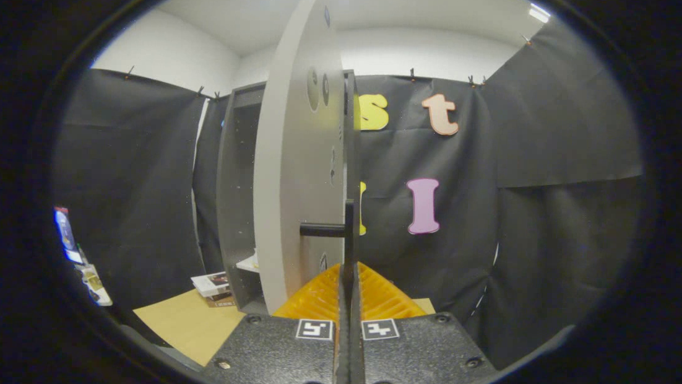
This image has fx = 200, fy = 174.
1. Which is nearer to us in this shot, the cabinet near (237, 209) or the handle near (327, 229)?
The handle is closest.
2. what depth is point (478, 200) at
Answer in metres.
Approximately 0.806 metres.
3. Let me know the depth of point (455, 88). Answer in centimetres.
Point (455, 88) sits about 84.4 centimetres away.
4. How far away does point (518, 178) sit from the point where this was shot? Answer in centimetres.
62.3 centimetres.
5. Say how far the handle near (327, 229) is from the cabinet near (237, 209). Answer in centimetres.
Roughly 54.6 centimetres in a straight line.
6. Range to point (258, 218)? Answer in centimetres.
10.6 centimetres, roughly.
